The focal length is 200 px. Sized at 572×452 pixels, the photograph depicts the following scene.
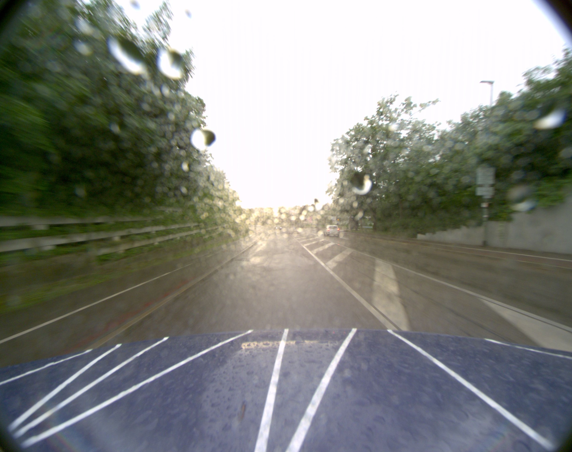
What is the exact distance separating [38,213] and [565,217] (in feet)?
59.4

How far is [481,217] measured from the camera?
10889 millimetres

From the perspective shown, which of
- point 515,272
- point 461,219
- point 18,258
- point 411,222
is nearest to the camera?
point 18,258

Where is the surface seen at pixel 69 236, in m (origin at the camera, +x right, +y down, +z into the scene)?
(-6.84, 0.24, 6.32)

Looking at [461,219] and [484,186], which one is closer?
[484,186]

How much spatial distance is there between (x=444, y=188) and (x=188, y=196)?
18.5m

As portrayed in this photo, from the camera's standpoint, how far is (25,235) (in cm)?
540

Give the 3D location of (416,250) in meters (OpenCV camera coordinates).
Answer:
(7.63, 1.29, 11.84)

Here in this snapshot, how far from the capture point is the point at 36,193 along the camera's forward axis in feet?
15.9

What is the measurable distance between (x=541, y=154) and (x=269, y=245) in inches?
660

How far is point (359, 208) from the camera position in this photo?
34.5m

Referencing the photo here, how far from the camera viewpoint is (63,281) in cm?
588

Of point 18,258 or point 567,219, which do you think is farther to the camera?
point 567,219

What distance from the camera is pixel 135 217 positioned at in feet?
30.7

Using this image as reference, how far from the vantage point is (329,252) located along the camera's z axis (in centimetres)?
1220

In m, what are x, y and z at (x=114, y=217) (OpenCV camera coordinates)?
(-6.93, -0.45, 8.07)

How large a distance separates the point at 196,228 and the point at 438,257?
16.1 m

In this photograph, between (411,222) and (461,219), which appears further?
(411,222)

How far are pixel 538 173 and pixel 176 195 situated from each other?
2166cm

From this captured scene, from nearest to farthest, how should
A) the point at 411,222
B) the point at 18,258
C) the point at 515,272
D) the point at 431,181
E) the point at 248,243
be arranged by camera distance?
the point at 18,258 < the point at 515,272 < the point at 431,181 < the point at 248,243 < the point at 411,222

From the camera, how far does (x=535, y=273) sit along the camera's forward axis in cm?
605

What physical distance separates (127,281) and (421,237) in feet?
60.1

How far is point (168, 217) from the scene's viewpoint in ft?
40.9
